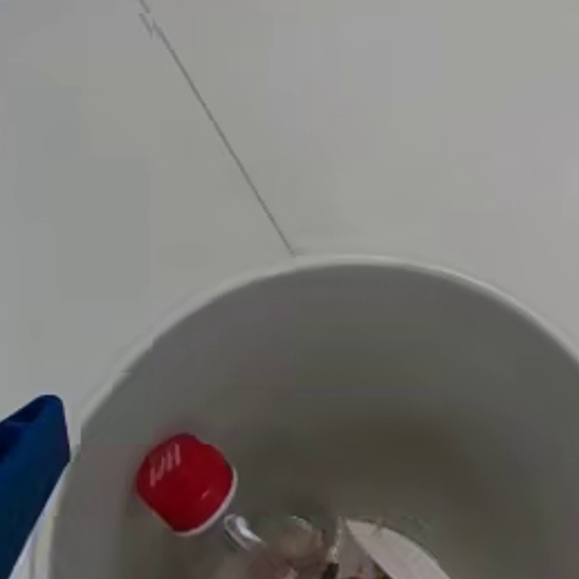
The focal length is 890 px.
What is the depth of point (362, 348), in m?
0.387
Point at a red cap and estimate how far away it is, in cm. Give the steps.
Location: (185, 483)
Edge pixels: (154, 449), (219, 514)
Size in pixels = sqrt((219 - 154)^2 + (514 - 449)^2) = 92 px
Actual size ≈ 3.5 cm
Depth = focal length * actual size / size in pixels = 890 * 3.5 / 92 = 33.9 cm
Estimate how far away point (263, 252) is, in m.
0.624
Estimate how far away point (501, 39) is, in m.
0.794
